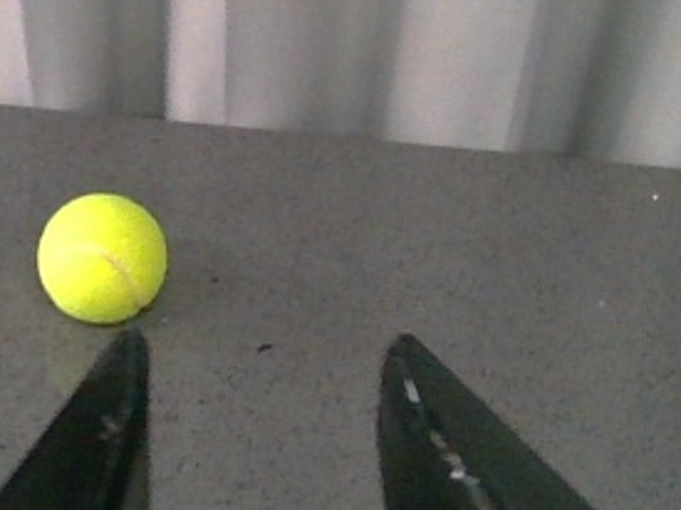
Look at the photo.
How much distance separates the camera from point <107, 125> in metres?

approximately 0.692 m

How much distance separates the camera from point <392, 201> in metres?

approximately 0.655 m

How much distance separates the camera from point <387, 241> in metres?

approximately 0.618 m

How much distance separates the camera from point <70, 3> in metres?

approximately 0.658 m

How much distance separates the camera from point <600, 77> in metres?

approximately 0.727 m

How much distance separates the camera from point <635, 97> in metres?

approximately 0.723 m

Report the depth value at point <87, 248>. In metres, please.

approximately 0.489 m

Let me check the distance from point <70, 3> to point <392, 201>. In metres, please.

approximately 0.260 m

